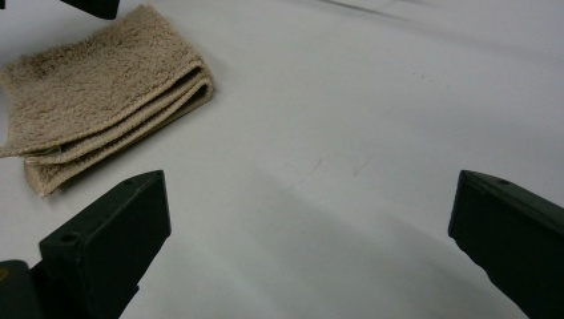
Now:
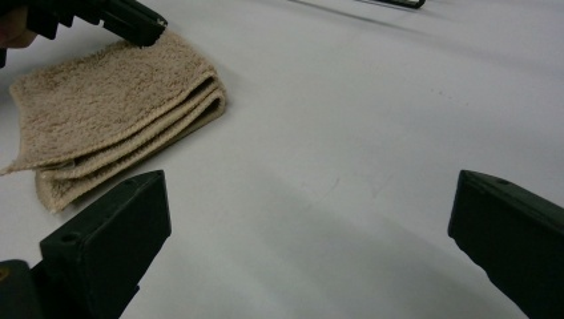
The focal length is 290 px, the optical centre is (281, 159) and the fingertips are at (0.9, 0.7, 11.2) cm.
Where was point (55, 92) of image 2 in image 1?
[43, 80]
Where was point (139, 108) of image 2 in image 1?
[124, 96]
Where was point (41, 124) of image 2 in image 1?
[29, 111]
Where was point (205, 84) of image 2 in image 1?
[191, 73]
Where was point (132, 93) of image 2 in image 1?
[119, 81]
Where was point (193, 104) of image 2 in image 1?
[180, 92]
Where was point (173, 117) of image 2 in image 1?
[160, 105]
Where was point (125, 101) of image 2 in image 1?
[112, 89]
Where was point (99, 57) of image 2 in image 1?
[87, 45]
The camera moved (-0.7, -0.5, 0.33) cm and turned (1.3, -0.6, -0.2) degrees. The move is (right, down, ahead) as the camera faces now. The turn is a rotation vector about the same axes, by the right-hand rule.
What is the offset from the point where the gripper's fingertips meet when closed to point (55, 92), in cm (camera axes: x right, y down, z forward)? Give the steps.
In image 1: (43, 80)
Lens distortion: small
Corrected for the turn = (43, 80) rotated by (-1.3, 0.6, 0.2) degrees = (50, 87)
Parallax in x = 50 - 55 = -5 px, too small to triangulate
Depth ≈ 20.9 cm
Right of the camera ≈ -16.5 cm
Down from the camera ≈ -4.9 cm
From the fingertips = (right, down, depth) - fingertips = (-16.5, -4.9, 20.9) - (0.9, 0.7, 11.2) = (-17.4, -5.6, 9.7) cm
Would the fingertips close on that exact spot? no
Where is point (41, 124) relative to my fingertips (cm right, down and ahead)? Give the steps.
In image 1: (29, 111)
Lens distortion: small
Corrected for the turn = (29, 111) rotated by (-1.3, 0.6, 0.2) degrees = (35, 117)
Parallax in y = 117 - 124 = -7 px, too small to triangulate
Depth ≈ 18.8 cm
Right of the camera = (x - centre x) * depth / focal length = (41 - 281) * 18.8 / 290 = -15.6 cm
Down from the camera = (y - centre y) * depth / focal length = (124 - 159) * 18.8 / 290 = -2.3 cm
From the fingertips = (right, down, depth) - fingertips = (-15.6, -2.3, 18.8) - (0.9, 0.7, 11.2) = (-16.5, -3.0, 7.6) cm
Would the fingertips close on that exact spot? no
